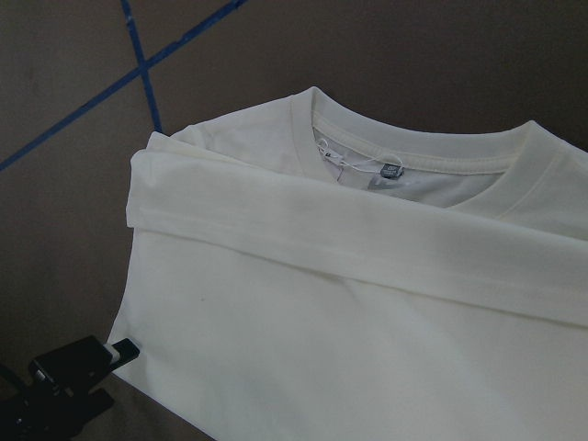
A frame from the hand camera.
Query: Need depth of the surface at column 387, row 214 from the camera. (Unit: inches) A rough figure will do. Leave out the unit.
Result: 12
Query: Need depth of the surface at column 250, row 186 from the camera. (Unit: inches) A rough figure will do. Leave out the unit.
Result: 14
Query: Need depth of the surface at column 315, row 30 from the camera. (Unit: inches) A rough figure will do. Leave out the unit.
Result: 14
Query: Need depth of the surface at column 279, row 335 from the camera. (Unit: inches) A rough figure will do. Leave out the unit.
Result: 14
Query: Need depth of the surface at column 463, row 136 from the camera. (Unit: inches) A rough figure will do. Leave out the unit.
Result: 11
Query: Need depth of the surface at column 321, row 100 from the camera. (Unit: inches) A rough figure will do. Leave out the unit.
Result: 14
